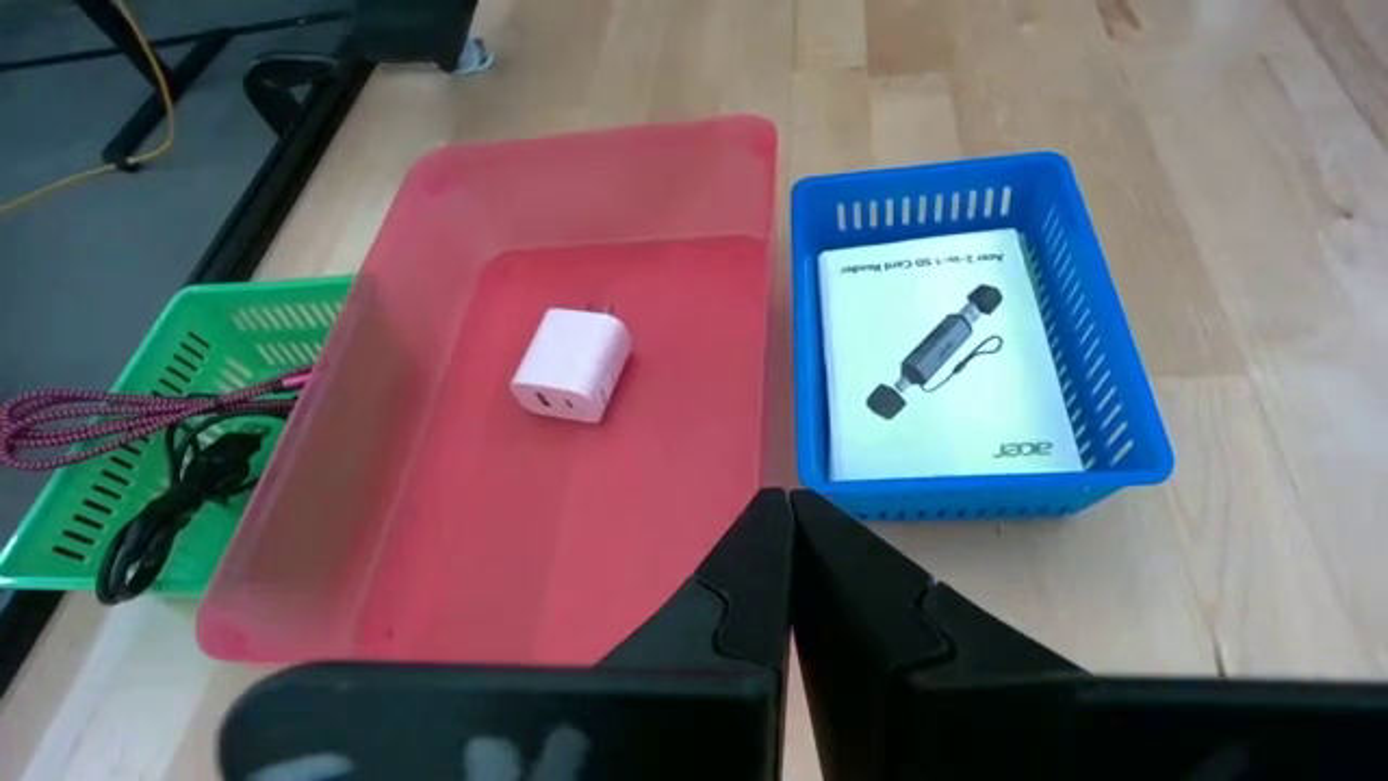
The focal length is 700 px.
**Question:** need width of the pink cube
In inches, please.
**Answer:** 1.7

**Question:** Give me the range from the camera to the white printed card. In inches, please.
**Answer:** 10.8

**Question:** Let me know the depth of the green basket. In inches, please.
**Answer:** 11.6

